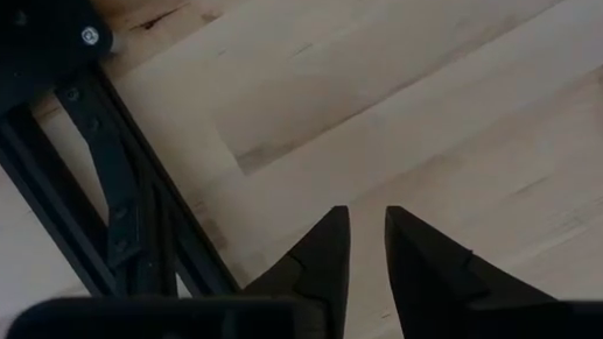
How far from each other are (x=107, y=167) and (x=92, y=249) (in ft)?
0.186

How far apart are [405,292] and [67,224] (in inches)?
8.78

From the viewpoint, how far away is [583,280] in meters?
0.238

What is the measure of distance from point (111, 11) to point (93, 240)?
0.460 feet

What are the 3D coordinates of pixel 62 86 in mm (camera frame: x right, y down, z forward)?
(-134, -47, 223)

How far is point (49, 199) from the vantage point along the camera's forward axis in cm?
23.7

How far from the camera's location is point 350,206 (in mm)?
244

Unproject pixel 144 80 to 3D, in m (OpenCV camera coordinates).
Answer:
(-0.098, -0.055, 0.243)

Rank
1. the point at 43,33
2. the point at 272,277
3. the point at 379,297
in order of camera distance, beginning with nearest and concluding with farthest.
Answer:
1. the point at 272,277
2. the point at 43,33
3. the point at 379,297

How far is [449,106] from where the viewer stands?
0.227 meters

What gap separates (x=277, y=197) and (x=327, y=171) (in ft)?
0.120

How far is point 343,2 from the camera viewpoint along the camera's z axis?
0.731ft

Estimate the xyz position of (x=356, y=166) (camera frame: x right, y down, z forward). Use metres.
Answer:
(0.035, -0.002, 0.240)

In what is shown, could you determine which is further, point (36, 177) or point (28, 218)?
point (28, 218)

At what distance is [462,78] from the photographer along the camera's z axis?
0.224 metres

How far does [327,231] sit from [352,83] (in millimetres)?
161

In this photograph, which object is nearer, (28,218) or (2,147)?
(2,147)

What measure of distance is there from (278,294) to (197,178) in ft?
0.660

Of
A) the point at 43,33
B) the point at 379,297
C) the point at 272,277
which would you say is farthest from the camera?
the point at 379,297

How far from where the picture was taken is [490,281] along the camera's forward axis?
61 mm

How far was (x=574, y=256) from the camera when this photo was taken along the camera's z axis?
236 mm

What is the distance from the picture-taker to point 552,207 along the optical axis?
23.2 cm
